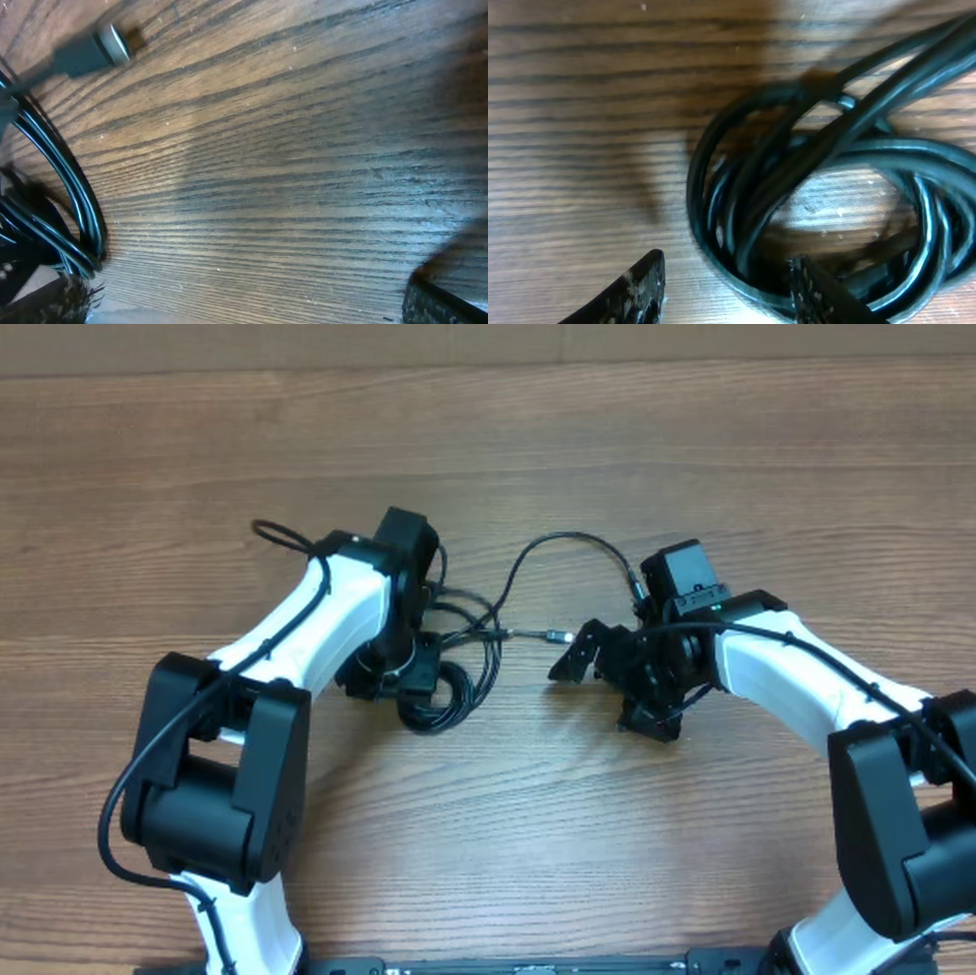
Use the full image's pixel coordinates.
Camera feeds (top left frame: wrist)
Would a 2.1 centimetres advance of the TCP along its approach vector fall short of the plug near (96,49)?
Answer: yep
Given the wrist camera frame, should the end effector be moved up or down to point directly at the plug near (96,49)?
Answer: up
Which way to the plug near (96,49) from the tool tip, left or right?
Answer: left
